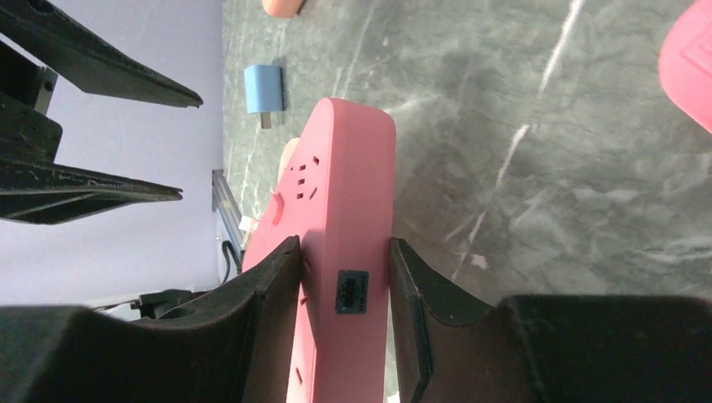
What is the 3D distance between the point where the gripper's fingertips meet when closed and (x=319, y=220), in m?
0.025

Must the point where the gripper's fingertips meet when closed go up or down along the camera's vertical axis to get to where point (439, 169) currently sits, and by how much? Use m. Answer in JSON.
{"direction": "up", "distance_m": 0.034}

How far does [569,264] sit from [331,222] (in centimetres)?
8.6

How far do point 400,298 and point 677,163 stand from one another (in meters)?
0.085

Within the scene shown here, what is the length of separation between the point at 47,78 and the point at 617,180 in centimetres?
28.9

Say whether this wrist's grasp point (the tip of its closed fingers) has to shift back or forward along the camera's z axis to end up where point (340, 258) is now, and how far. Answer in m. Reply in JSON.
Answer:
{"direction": "back", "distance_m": 0.023}

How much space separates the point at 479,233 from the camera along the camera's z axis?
0.535 feet

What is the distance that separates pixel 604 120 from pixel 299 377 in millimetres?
136

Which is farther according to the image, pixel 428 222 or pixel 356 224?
pixel 428 222

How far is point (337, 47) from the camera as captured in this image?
24.8 centimetres

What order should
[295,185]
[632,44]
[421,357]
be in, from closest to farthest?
[421,357]
[632,44]
[295,185]

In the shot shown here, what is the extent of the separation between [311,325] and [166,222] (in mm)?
657

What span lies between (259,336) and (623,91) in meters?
0.122

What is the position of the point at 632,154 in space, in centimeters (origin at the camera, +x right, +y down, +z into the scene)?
(8.1, -1.3, 10.8)

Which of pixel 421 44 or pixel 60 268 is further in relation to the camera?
pixel 60 268

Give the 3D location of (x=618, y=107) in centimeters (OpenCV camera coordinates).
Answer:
(7.8, -2.8, 11.0)

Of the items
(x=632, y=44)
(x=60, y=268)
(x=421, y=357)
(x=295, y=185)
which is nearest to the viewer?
(x=421, y=357)

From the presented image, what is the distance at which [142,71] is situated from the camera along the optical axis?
0.644ft

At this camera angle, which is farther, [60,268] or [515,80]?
[60,268]

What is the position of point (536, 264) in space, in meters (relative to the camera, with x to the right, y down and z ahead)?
(0.067, 0.025, 0.141)

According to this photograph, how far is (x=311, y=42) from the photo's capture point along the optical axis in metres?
0.281

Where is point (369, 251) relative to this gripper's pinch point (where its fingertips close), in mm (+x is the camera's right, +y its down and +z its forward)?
(8, 0, -19)

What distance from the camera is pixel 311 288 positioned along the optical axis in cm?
13.0

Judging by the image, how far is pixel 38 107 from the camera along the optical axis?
0.207m

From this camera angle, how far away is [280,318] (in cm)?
10.0

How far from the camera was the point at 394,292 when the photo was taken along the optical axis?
0.114m

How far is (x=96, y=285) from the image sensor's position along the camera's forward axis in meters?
0.677
